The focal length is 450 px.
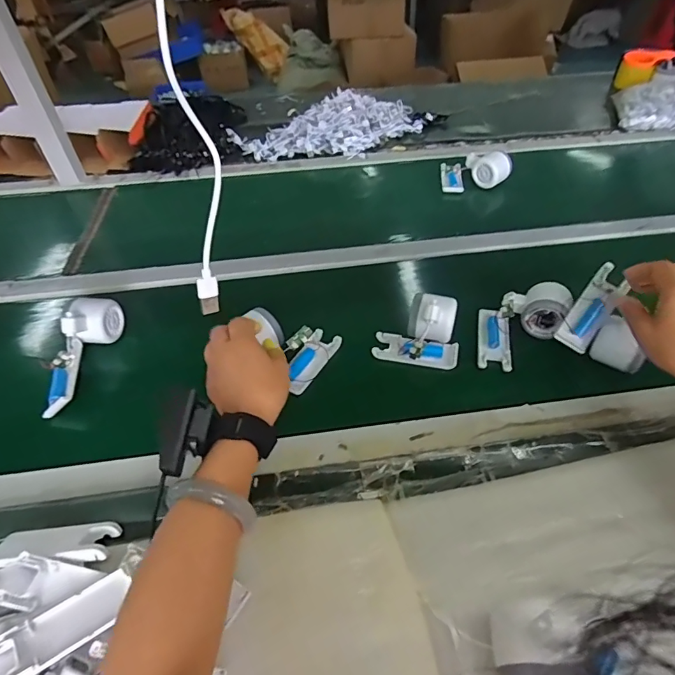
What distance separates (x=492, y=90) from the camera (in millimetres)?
1221

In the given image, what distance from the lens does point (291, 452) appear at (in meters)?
0.479

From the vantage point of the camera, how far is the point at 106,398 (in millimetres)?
612

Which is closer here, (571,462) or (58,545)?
(58,545)

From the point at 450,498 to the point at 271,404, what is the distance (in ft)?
0.643

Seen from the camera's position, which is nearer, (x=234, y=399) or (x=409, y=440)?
(x=234, y=399)

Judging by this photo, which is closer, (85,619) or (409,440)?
(85,619)

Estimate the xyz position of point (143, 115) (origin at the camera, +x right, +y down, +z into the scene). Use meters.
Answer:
(-0.431, -0.494, 1.032)

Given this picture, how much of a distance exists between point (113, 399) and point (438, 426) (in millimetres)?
431

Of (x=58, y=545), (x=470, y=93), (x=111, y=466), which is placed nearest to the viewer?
(x=58, y=545)

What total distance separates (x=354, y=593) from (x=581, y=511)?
23.2 centimetres

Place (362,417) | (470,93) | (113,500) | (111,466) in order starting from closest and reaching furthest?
(113,500)
(111,466)
(362,417)
(470,93)

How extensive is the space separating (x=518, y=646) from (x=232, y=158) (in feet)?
3.220

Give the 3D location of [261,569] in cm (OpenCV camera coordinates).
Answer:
(-6.4, 19.7, 38.0)

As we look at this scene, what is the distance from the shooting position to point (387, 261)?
0.743 m

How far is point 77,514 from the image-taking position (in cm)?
43.1

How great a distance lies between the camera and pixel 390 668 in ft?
1.122

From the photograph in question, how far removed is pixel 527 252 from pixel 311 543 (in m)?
0.559

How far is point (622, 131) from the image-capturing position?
3.299 feet

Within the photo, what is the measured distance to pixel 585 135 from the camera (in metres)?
1.003

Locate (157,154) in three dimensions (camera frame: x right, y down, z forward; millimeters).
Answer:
(-381, -388, 980)

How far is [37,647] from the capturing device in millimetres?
337

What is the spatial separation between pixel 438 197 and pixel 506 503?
60.5cm
